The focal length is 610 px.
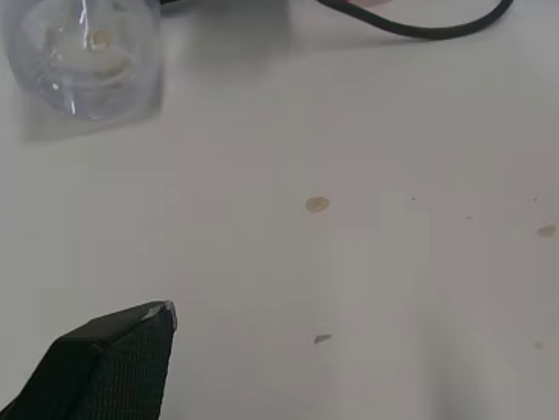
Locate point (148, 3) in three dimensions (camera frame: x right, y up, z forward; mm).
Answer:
(-58, 92, 284)

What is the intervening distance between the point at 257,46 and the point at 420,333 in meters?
0.181

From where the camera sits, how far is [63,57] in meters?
0.277

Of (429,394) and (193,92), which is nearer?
(429,394)

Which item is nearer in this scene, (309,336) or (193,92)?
(309,336)

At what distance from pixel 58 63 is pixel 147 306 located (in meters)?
0.204

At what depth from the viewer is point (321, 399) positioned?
16.5cm

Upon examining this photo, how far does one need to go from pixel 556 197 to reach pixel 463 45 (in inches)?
4.18

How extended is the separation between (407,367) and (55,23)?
0.694 ft

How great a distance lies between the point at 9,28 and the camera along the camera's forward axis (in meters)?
0.273

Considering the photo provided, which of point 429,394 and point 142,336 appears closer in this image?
point 142,336

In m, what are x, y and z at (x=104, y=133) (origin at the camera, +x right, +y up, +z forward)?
(-0.074, 0.032, 0.268)

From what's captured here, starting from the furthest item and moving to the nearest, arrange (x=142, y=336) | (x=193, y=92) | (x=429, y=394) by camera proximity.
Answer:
1. (x=193, y=92)
2. (x=429, y=394)
3. (x=142, y=336)

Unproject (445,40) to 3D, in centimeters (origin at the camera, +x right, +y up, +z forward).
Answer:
(8.0, 8.2, 29.2)

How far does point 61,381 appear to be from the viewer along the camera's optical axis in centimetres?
7.1

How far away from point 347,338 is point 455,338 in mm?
32

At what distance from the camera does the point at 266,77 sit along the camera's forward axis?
0.937 ft

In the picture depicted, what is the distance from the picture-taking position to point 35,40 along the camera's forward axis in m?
0.274

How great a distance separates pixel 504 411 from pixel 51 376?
12.6cm

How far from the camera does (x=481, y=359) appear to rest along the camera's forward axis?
0.167 m

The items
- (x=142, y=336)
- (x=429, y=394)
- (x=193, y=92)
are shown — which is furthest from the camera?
(x=193, y=92)

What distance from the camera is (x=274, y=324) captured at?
0.606ft

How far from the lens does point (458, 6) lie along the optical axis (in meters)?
0.314
